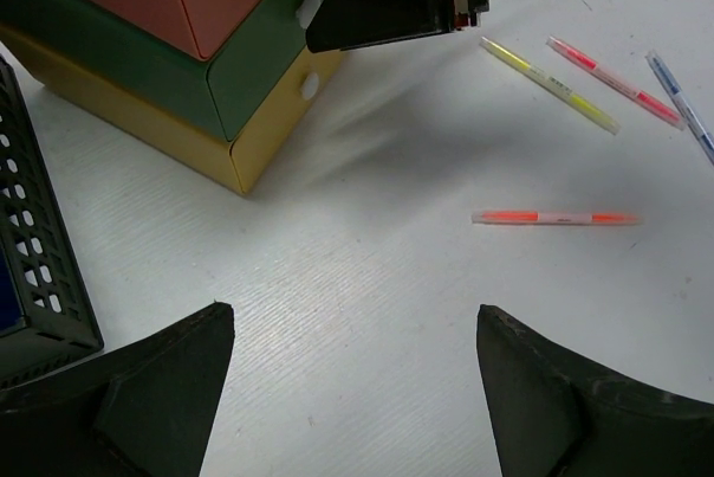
The green drawer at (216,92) is at a depth of ten inches.
Looking at the white knob at (303,14) and the pink pen at (571,53), the one closer to the robot's fingers is the white knob.
From the fingertips, the distance to the yellow pen at (518,63) comes to fifteen inches.
